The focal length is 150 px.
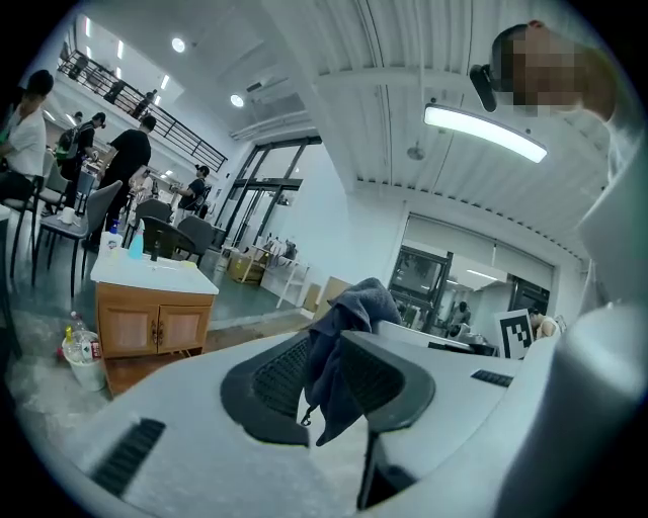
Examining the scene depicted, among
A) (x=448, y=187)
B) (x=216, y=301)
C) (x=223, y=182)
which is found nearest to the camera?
(x=216, y=301)

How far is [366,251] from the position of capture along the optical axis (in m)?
2.612

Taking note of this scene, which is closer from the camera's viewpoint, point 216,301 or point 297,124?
point 216,301

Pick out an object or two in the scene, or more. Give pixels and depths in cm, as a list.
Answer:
- cloth [354,303]: 14.9 cm

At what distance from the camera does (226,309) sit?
1.494 m

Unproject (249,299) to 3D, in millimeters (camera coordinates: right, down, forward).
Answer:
(-1079, 628, 2058)

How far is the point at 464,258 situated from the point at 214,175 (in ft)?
26.297

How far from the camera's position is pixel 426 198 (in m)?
2.302

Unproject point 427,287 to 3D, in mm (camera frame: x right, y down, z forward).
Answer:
(1847, 550, 2391)

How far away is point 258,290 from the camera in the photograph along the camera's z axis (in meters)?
2.655

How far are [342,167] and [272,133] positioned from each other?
4278 mm

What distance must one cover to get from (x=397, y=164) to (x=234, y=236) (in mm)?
4700

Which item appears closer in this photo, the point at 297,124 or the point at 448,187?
the point at 448,187

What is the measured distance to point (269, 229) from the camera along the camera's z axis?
399.3 cm

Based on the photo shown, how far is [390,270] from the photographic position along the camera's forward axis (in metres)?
2.404

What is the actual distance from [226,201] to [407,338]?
21.536 ft

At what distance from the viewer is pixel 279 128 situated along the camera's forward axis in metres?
4.342

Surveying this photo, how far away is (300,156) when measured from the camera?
4.230 meters
